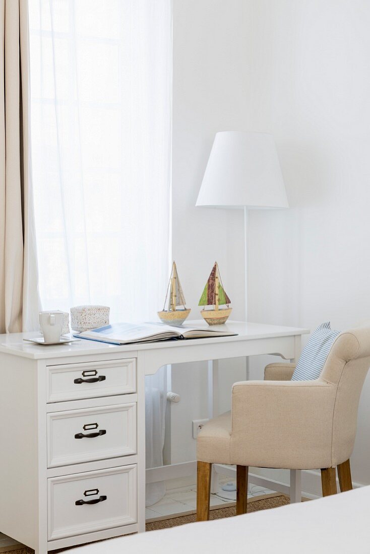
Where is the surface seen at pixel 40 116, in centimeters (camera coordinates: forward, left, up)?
(249, 55, 61)

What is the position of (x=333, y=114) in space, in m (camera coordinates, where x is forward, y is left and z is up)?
(2.66, -0.61, 0.67)

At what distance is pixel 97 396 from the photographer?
203 cm

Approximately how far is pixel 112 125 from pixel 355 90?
981 mm

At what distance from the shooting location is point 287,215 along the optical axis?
290cm

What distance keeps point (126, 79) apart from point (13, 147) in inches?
24.1

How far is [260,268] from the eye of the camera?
304 centimetres

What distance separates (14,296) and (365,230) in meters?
1.36

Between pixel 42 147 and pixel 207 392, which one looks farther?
pixel 207 392

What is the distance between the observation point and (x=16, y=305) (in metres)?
2.41

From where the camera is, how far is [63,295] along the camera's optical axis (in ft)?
8.38

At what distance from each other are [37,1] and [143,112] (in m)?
0.59

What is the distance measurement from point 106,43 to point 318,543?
7.39ft

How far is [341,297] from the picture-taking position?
8.68 ft

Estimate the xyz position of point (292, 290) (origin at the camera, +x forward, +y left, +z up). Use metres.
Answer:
(2.88, -0.47, -0.06)

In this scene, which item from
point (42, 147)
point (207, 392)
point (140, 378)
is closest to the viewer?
point (140, 378)

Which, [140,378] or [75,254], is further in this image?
[75,254]

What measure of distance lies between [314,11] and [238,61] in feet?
1.42

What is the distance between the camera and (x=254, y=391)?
198 centimetres

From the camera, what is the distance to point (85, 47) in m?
2.60

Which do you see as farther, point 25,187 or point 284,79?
point 284,79

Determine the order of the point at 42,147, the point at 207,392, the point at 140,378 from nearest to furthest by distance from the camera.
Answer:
the point at 140,378
the point at 42,147
the point at 207,392

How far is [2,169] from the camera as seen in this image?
2.36 m
